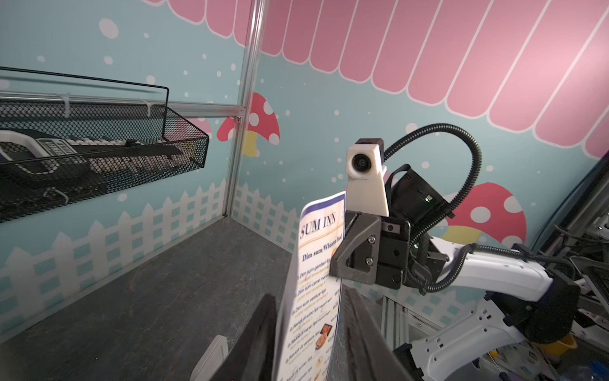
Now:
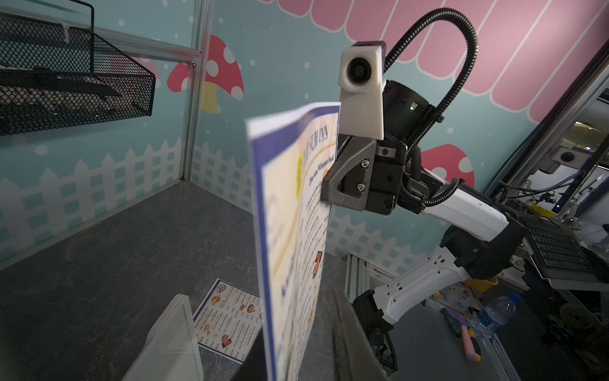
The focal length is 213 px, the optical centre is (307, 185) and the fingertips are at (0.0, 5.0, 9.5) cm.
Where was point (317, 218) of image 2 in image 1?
[324, 291]
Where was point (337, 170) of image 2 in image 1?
[345, 248]
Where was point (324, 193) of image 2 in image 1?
[333, 270]
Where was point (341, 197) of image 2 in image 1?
[349, 273]
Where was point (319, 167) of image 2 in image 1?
[326, 246]
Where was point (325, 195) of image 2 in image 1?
[333, 271]
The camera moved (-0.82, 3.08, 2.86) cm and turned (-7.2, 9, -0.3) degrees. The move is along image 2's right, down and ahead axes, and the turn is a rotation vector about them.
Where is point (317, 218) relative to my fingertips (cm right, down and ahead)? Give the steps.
Same point in image 1: (324, 291)
Lens distortion: small, but non-square pixels can throw off triangulation
Depth ≈ 15.0 cm
Right of the camera = (x - centre x) * depth / focal length = (317 - 307) * 15.0 / 213 = 0.7 cm
Down from the camera = (y - centre y) * depth / focal length = (218 - 185) * 15.0 / 213 = 2.3 cm
Offset = (right, down, depth) - fingertips = (0.7, 2.3, 15.0) - (0.0, 5.0, 9.5) = (0.7, -2.7, 5.5) cm
Between the fingers? no
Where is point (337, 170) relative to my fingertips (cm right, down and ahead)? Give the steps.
Same point in image 1: (345, 248)
Lens distortion: small, but non-square pixels can throw off triangulation
Depth ≈ 16.1 cm
Right of the camera = (x - centre x) * depth / focal length = (337 - 307) * 16.1 / 213 = 2.3 cm
Down from the camera = (y - centre y) * depth / focal length = (170 - 185) * 16.1 / 213 = -1.1 cm
Offset = (right, down, depth) - fingertips = (2.3, -1.1, 16.1) - (0.0, 5.0, 9.5) = (2.3, -6.1, 6.6) cm
Between the fingers? no
